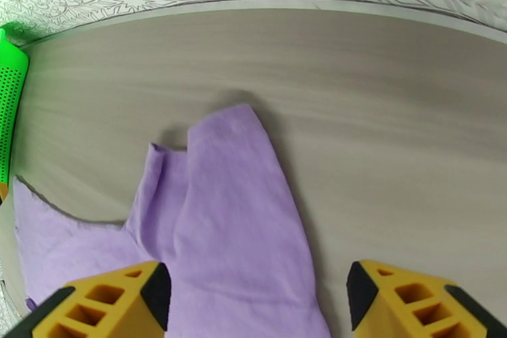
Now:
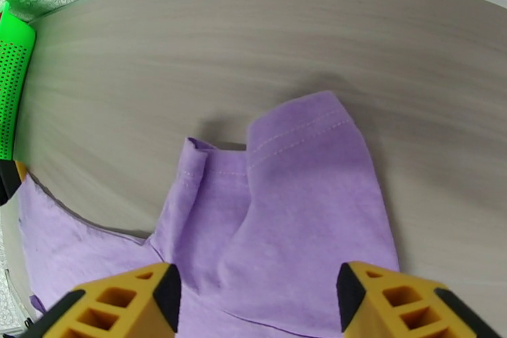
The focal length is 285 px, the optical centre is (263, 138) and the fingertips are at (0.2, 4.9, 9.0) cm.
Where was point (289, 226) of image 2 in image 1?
[218, 202]
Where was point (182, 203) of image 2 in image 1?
[146, 191]
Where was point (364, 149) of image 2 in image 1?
[269, 144]
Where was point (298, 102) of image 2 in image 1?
[222, 113]
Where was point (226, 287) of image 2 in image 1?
[180, 256]
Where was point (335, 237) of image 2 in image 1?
[253, 211]
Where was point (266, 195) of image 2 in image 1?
[199, 179]
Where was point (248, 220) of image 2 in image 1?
[188, 197]
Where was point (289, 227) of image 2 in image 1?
[218, 203]
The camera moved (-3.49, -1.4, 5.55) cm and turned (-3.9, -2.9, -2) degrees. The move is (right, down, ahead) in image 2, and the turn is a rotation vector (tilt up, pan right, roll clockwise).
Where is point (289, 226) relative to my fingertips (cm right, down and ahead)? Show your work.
Match in image 1: (218, 202)
Lens distortion: small
Corrected for the turn = (218, 202) rotated by (3.9, 2.9, 2) degrees = (231, 180)
Parallax in x = 231 - 289 = -58 px
Pixels from centre = 231 - 263 = -32 px
Depth = (focal length * move right - pixels from centre * move ahead) / parallax = (285 * (-3.49) - (-32) * 5.55) / (-58) = (-994.65 - (-177.6)) / (-58) = -817.05 / (-58) = 14.1 cm
Right of the camera = (x - centre x) * depth / focal length = (289 - 263) * 14.1 / 285 = 1.3 cm
Down from the camera = (y - centre y) * depth / focal length = (226 - 138) * 14.1 / 285 = 4.4 cm
From the fingertips = (right, down, depth) - fingertips = (1.3, 4.4, 14.1) - (0.2, 4.9, 9.0) = (1.1, -0.5, 5.1) cm
Between the fingers? no
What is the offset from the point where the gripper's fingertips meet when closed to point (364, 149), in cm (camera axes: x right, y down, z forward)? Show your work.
Match in image 1: (269, 144)
Lens distortion: too large to triangulate
Estimated depth: about 13.1 cm
Right of the camera: about 4.9 cm
Down from the camera: about 0.5 cm
From the fingertips = (right, down, depth) - fingertips = (4.9, 0.5, 13.1) - (0.2, 4.9, 9.0) = (4.7, -4.4, 4.1) cm
Between the fingers? no
